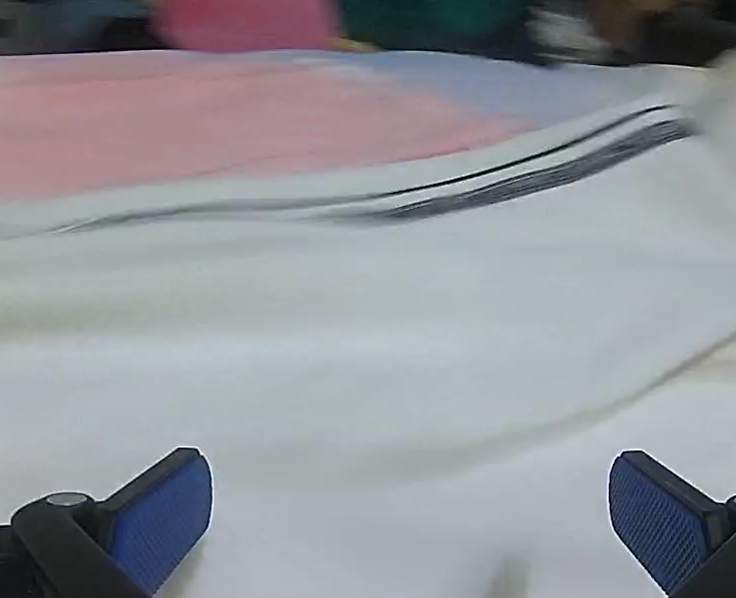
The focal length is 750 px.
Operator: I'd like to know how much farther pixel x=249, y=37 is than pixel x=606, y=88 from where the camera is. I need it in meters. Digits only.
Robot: 0.53
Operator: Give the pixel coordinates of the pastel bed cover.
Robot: x=25, y=113
